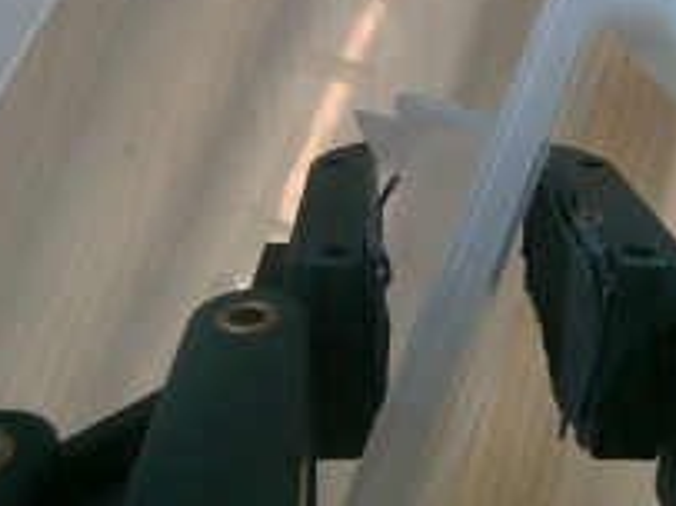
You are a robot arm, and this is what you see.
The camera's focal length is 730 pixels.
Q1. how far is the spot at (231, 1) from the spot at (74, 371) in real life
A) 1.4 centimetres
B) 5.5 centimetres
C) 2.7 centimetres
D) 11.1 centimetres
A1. D

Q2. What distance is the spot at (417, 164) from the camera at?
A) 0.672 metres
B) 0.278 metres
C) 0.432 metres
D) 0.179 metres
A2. D

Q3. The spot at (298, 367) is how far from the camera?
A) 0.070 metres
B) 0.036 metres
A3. A

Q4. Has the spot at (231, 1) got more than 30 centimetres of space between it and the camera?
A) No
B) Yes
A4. A

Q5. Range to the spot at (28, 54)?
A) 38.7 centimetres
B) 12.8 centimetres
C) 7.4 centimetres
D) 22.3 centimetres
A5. D

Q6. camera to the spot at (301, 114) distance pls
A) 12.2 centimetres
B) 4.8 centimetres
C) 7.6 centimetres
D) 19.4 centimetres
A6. D

